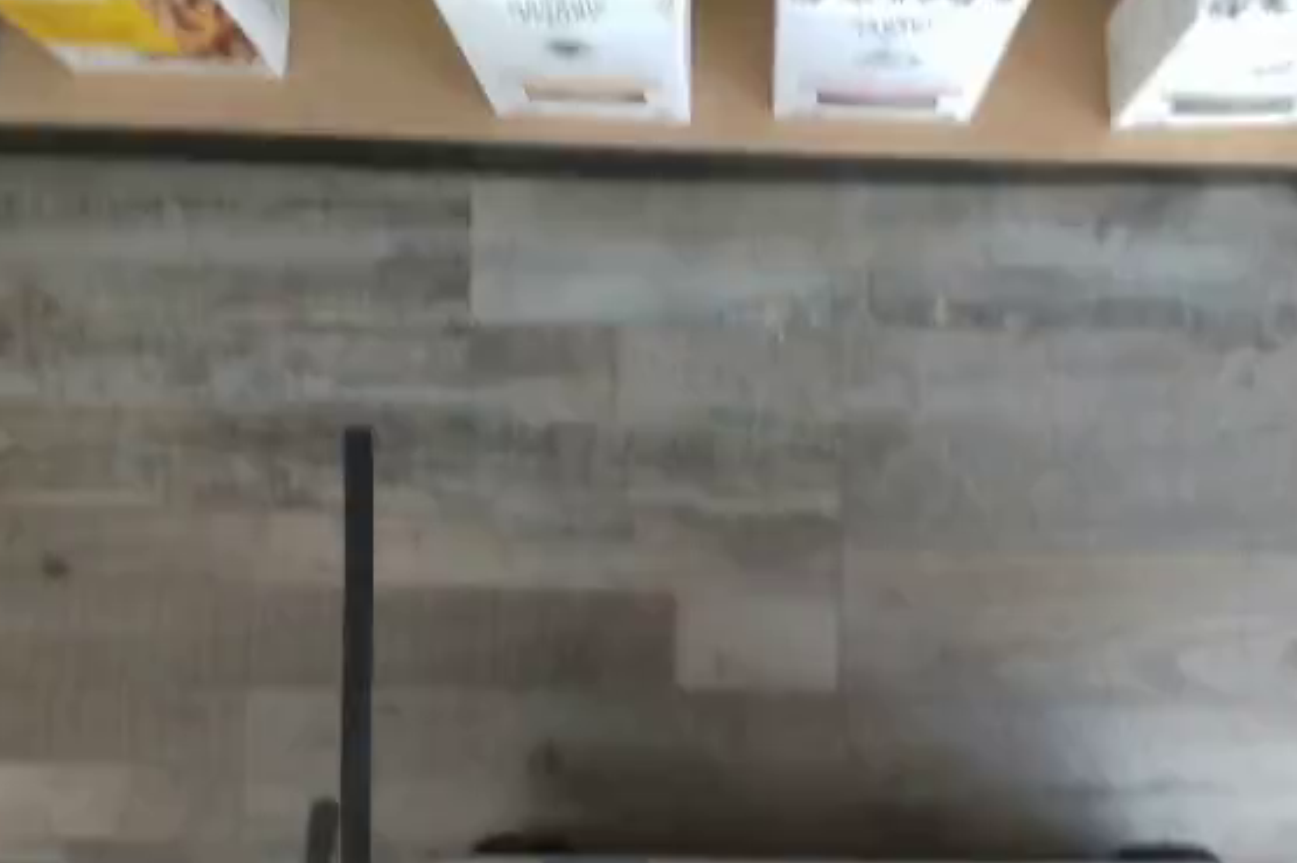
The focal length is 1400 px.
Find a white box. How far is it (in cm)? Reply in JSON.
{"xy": [561, 8], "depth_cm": 69.9}
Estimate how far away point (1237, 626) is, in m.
0.908
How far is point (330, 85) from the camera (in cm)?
86.3
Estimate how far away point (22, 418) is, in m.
0.929
